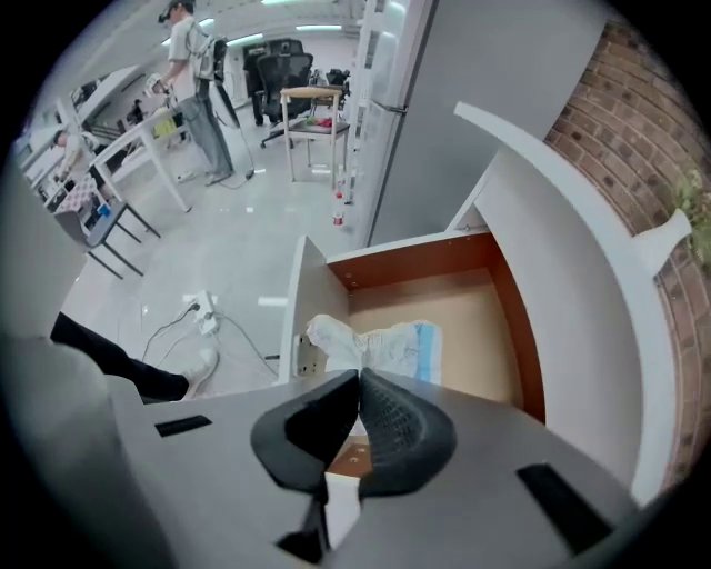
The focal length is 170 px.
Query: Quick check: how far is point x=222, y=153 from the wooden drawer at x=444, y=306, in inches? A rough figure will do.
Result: 82
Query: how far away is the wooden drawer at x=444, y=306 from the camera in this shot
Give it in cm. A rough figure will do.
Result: 27
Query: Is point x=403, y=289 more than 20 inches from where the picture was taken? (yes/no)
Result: No.
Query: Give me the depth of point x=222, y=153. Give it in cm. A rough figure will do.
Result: 110
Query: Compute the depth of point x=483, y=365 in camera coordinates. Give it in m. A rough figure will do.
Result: 0.21
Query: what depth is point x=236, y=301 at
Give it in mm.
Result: 771
